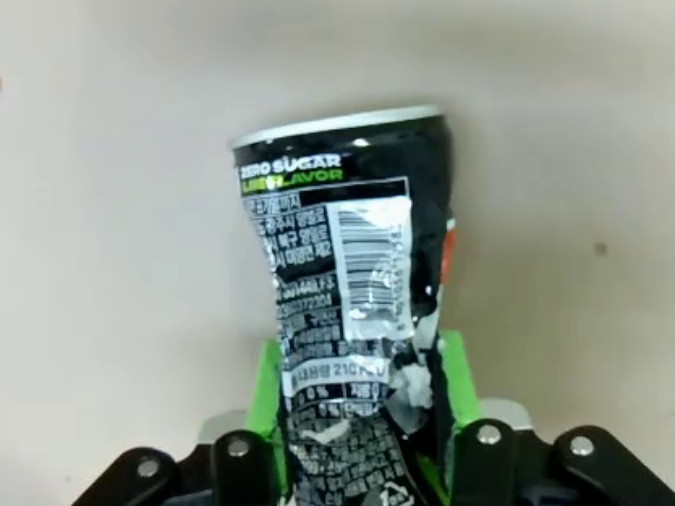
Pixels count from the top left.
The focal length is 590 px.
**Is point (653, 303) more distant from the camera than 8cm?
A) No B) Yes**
B) Yes

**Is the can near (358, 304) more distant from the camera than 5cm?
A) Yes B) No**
A) Yes

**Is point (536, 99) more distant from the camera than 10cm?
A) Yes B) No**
A) Yes

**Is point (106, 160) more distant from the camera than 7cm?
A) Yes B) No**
A) Yes

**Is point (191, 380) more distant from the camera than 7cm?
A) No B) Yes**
B) Yes

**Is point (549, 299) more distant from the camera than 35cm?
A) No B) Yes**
A) No

